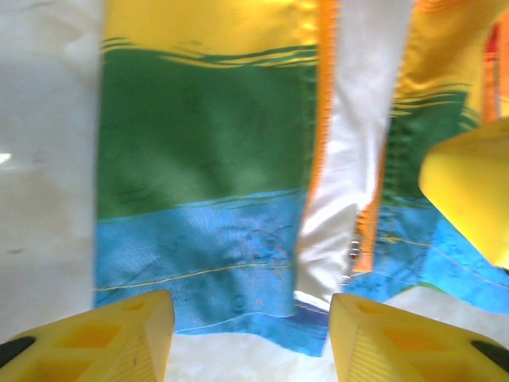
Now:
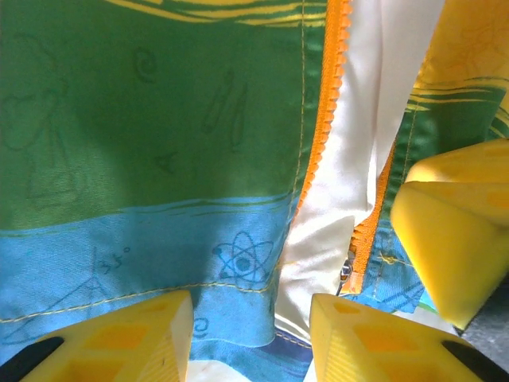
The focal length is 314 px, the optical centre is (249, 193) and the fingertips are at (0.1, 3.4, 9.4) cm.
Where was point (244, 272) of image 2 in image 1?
[271, 251]
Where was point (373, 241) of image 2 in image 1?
[376, 225]
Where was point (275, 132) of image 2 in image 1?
[287, 142]
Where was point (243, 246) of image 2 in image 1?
[269, 230]
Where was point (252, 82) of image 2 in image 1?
[267, 107]
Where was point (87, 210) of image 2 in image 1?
[155, 204]
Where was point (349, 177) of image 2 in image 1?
[349, 172]
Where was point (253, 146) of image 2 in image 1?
[271, 153]
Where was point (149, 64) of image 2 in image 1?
[194, 99]
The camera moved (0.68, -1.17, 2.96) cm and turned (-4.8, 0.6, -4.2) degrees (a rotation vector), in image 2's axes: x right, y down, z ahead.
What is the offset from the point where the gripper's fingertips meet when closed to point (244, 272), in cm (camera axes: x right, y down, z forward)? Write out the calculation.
In image 1: (271, 251)
Lens distortion: small
With the camera's turn undone = (271, 251) rotated by (4.8, -0.6, 4.2) degrees = (264, 225)
Disparity in y = 225 - 272 = -47 px
Pixels from centre = 225 - 193 = 32 px
Depth = (focal length * move down - pixels from centre * move ahead) / disparity = (314 * (-1.17) - 32 * 2.96) / (-47) = (-367.38 - 94.72) / (-47) = -462.1 / (-47) = 9.8 cm
Right of the camera = (x - centre x) * depth / focal length = (244 - 249) * 9.8 / 314 = -0.2 cm
Down from the camera = (y - centre y) * depth / focal length = (272 - 193) * 9.8 / 314 = 2.5 cm
Offset = (right, down, depth) - fingertips = (-0.2, 2.5, 9.8) - (0.1, 3.4, 9.4) = (-0.3, -0.9, 0.4) cm
Between the fingers? maybe
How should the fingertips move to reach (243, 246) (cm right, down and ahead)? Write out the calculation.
In image 1: (269, 230)
Lens distortion: small
With the camera's turn undone = (269, 230) rotated by (4.8, -0.6, 4.2) degrees = (264, 205)
Disparity in y = 205 - 246 = -41 px
Pixels from centre = 205 - 193 = 12 px
Depth = (focal length * move down - pixels from centre * move ahead) / disparity = (314 * (-1.17) - 12 * 2.96) / (-41) = (-367.38 - 35.52) / (-41) = -402.9 / (-41) = 9.8 cm
Right of the camera = (x - centre x) * depth / focal length = (243 - 249) * 9.8 / 314 = -0.2 cm
Down from the camera = (y - centre y) * depth / focal length = (246 - 193) * 9.8 / 314 = 1.7 cm
Offset = (right, down, depth) - fingertips = (-0.2, 1.7, 9.8) - (0.1, 3.4, 9.4) = (-0.3, -1.7, 0.4) cm
Between the fingers? maybe
